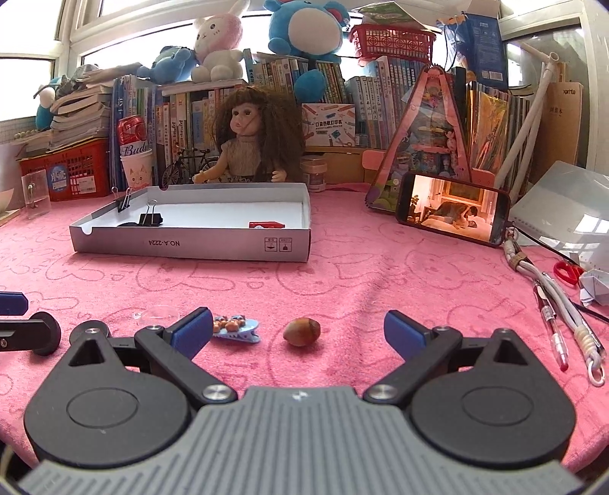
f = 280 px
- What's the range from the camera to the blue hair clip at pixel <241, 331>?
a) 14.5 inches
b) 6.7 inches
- b) 6.7 inches
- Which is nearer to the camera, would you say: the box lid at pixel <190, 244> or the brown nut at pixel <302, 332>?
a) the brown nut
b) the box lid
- a) the brown nut
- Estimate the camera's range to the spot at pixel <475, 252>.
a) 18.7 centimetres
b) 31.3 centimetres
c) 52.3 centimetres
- b) 31.3 centimetres
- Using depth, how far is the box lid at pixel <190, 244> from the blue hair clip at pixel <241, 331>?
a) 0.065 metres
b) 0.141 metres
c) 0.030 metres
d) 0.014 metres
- b) 0.141 metres
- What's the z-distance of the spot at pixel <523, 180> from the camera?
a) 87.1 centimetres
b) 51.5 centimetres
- b) 51.5 centimetres
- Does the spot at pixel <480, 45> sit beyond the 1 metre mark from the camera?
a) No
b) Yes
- a) No
